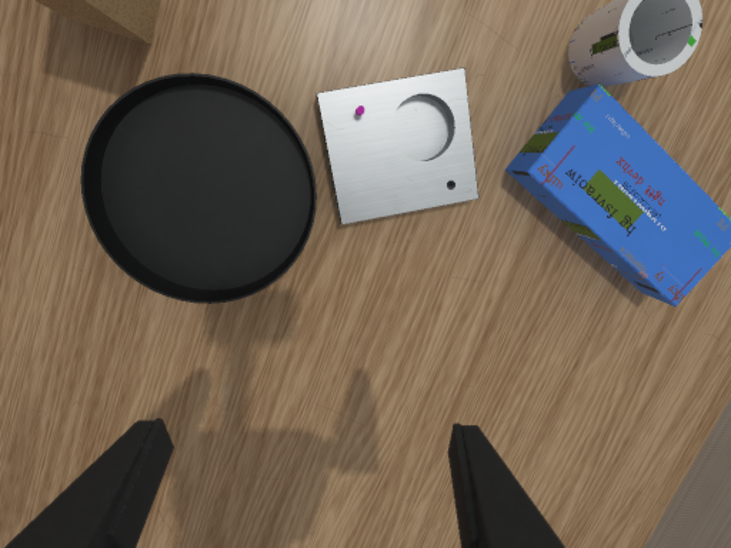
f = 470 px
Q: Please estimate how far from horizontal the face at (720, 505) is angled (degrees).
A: 90
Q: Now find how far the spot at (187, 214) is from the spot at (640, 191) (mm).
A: 239
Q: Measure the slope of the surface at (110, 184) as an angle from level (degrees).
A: 0
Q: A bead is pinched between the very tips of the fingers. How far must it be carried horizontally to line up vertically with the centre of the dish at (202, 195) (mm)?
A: 79
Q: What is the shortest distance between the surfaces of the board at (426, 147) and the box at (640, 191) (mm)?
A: 21
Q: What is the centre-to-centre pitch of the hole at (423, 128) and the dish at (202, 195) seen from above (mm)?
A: 117
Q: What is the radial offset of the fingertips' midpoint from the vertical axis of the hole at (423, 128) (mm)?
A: 110
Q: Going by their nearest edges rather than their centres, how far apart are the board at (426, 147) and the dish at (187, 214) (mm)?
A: 9
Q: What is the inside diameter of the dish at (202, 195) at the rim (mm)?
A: 110
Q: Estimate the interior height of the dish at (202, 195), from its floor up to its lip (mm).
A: 15
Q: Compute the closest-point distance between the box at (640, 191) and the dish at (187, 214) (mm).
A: 107
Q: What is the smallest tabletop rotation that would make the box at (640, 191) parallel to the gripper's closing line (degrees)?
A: 38
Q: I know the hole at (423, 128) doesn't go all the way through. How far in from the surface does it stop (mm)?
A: 11
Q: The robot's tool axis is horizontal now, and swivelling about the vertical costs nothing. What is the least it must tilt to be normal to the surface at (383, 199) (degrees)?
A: 90
